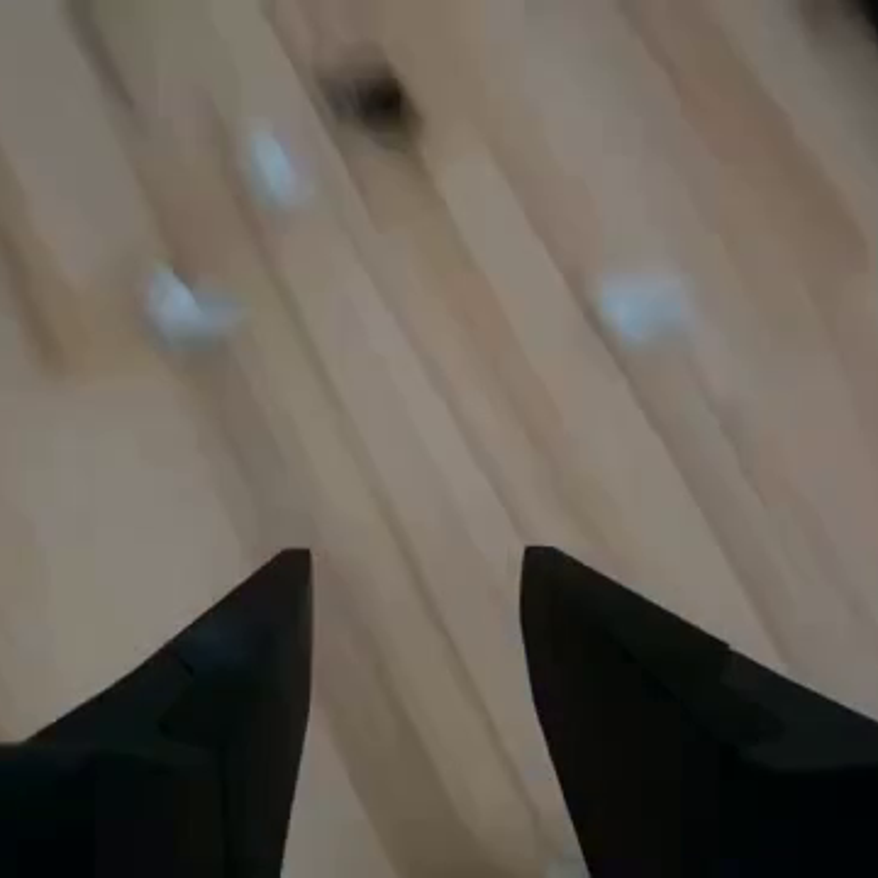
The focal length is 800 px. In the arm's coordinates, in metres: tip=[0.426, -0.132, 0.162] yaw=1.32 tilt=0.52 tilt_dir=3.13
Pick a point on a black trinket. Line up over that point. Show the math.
Black trinket: pixel (367, 98)
Spot straight below the gripper: (432, 564)
Offset right in the image ≈ -0.021 m
Offset up in the image ≈ 0.169 m
Image right, in the arm's axes = (cos(yaw), sin(yaw)) = (cos(1.32), sin(1.32)) = (0.248, 0.969)
Image up, in the arm's axes = (-sin(yaw), cos(yaw)) = (-0.969, 0.248)
Move = offset right × image right + offset up × image up = -0.021 × (0.248, 0.969) + 0.169 × (-0.969, 0.248) = (-0.169, 0.022) m
Target = tip + move = (0.426, -0.132) + (-0.169, 0.022) = (0.257, -0.110) m
Distance to move = √((-0.169)² + 0.022²) = 0.170 m
Lined up before the move (within 0.02 m)? 0.170 ≥ 0.02, so no
